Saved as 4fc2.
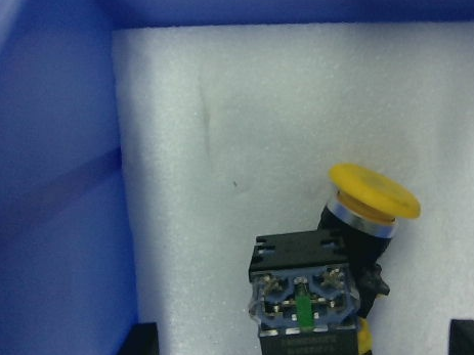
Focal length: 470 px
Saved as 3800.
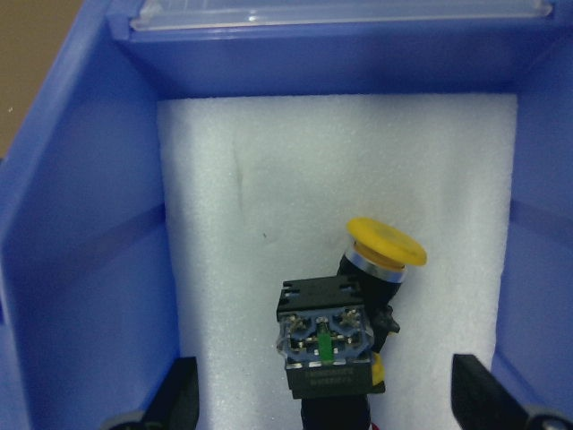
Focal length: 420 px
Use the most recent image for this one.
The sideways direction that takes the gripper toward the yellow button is right.
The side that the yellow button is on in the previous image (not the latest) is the right.
